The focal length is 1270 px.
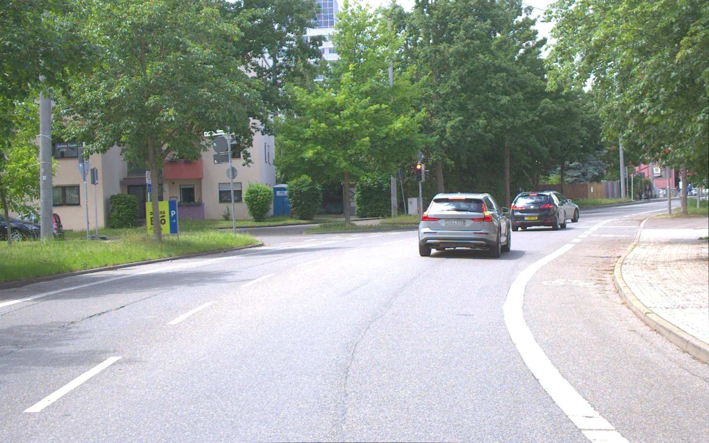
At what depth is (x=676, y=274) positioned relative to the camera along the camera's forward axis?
23.6m

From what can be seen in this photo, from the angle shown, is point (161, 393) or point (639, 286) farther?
point (639, 286)

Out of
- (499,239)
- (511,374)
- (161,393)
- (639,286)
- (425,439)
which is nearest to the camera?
(425,439)

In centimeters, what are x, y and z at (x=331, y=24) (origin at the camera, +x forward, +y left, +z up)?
(6768, 114, 1025)

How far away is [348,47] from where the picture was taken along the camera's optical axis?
6114 centimetres

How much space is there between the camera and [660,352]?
1291 cm

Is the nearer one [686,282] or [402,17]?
[686,282]

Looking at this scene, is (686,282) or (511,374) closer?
(511,374)

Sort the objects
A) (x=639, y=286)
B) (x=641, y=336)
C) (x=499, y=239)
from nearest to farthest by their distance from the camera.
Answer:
1. (x=641, y=336)
2. (x=639, y=286)
3. (x=499, y=239)

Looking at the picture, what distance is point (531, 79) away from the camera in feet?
243

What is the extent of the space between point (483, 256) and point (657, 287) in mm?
9402

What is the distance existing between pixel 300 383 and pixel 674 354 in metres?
4.40

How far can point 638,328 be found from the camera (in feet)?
50.4

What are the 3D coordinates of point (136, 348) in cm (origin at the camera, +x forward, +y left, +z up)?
(1269, 216, -131)

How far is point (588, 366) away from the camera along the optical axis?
38.4 ft

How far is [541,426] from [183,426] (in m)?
2.42

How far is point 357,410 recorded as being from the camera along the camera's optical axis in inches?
355

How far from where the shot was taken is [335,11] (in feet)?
216

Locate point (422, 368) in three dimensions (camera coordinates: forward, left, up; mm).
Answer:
(11285, -626, -1344)

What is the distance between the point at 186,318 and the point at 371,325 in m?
2.55

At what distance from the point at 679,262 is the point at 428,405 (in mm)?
18952

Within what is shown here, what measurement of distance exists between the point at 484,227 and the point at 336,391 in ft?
61.0

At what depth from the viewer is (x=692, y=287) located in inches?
804
